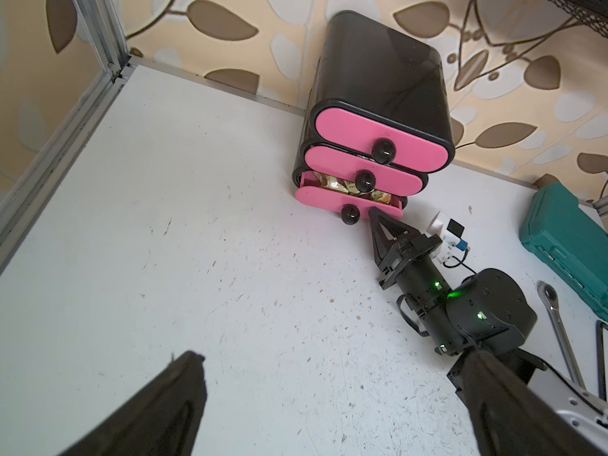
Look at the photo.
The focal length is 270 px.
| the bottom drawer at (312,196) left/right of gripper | left |
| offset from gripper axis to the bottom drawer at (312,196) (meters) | 0.038 to the left, 0.082 down |
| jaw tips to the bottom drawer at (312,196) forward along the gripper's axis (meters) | 0.322 |
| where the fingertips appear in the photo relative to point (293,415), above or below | above |
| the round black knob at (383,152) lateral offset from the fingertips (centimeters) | 5.5 to the right |
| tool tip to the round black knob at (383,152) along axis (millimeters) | 263 |
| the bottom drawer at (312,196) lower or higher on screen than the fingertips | higher |
